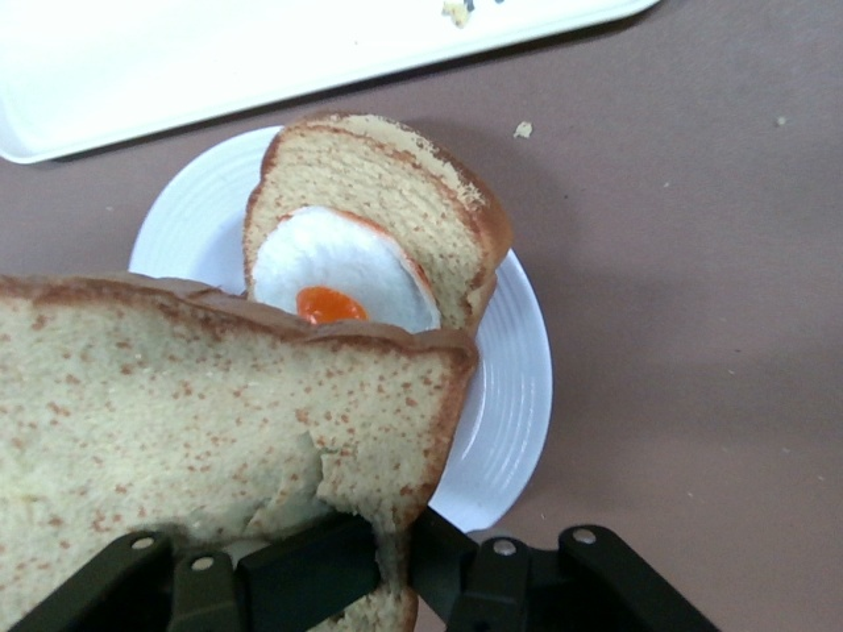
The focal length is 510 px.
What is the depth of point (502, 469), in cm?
22.6
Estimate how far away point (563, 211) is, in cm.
22.0
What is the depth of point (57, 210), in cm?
30.0
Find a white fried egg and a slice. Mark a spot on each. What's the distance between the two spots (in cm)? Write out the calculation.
White fried egg: pixel (329, 266), depth ≈ 19.2 cm
Slice: pixel (364, 165), depth ≈ 17.9 cm
Gap in the image plane ≈ 3.7 cm
Depth gap = 19.2 - 17.9 = 1.3 cm
Total distance = √(gap in the image plane² + depth gap²) = √(3.7² + 1.3²) = 3.9 cm
